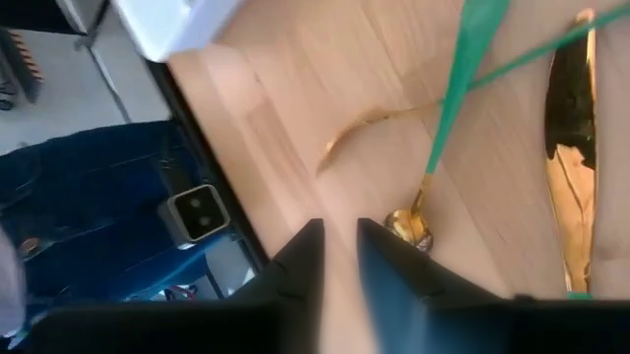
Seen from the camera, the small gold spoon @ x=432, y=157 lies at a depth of 0.184 metres.
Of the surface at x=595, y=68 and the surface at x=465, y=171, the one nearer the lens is the surface at x=595, y=68.
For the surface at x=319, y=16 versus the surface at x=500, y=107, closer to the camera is the surface at x=500, y=107.
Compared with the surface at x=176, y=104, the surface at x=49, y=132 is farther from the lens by 2.389 metres.
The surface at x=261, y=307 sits 0.035 metres from the camera.
